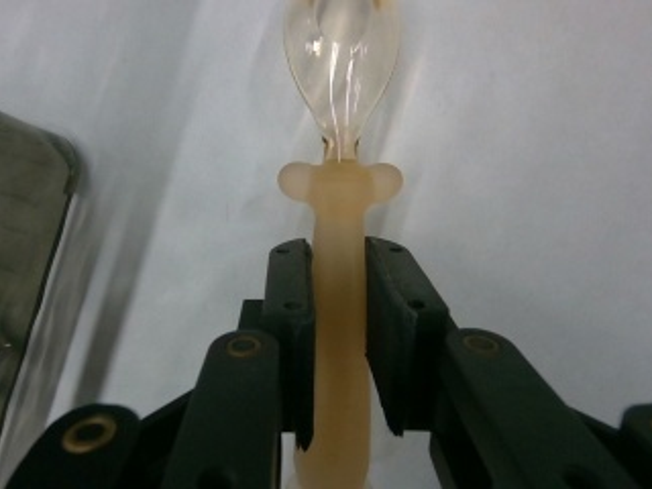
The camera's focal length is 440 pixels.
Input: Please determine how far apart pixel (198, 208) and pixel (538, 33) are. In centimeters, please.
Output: 9.9 centimeters
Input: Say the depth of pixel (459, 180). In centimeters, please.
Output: 11.6 centimeters
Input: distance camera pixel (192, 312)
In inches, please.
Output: 4.7 inches
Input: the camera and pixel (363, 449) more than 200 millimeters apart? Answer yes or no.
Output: no
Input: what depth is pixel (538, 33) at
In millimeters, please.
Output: 115 millimeters
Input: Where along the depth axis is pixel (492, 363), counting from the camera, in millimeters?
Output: 63 millimeters
